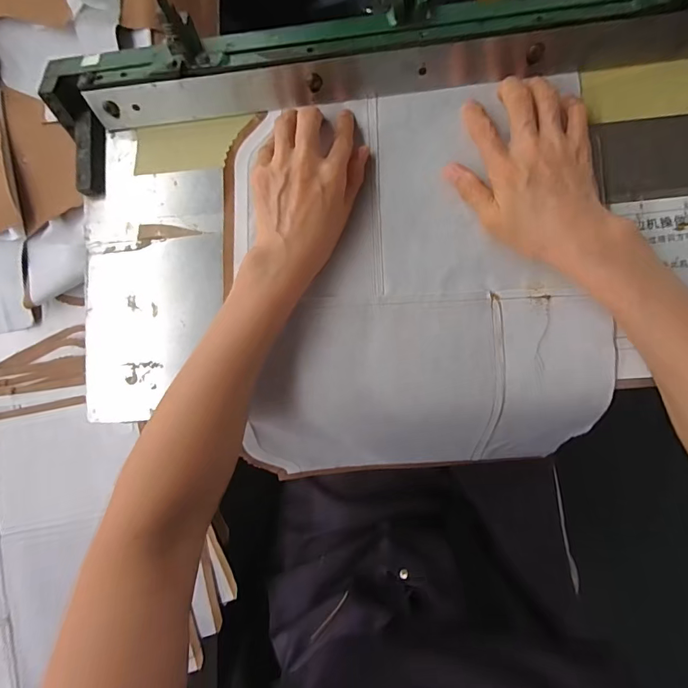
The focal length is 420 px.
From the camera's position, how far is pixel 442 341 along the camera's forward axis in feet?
1.14

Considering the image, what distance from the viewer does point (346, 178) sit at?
0.34m

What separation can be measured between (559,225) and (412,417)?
0.620 ft

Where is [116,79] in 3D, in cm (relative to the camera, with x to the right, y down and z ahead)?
(-19.6, -22.8, 36.2)

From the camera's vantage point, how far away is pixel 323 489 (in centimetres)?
53.9

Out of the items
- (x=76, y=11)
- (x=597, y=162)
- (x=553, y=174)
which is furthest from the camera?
(x=76, y=11)

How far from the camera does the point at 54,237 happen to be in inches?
18.70

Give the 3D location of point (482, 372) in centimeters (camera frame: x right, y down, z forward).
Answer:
(11.2, 2.3, 34.2)

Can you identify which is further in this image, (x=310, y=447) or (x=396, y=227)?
(x=310, y=447)

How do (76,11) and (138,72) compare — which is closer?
(138,72)

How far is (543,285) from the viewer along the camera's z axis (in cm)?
34.8

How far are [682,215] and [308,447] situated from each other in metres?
0.38

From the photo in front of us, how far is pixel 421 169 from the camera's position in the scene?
36.1 cm

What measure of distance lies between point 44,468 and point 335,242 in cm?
43.6

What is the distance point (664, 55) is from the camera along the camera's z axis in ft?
1.13

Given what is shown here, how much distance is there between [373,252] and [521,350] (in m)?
0.15

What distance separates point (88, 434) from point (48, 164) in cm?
34.0

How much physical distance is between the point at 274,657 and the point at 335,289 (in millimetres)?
464

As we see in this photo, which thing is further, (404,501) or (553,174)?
(404,501)

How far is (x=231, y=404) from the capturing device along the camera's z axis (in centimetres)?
31.0

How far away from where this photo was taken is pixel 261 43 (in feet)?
1.19

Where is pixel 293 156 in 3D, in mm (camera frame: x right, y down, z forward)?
(-38, -142, 320)

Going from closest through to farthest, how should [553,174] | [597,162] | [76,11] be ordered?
[553,174] < [597,162] < [76,11]
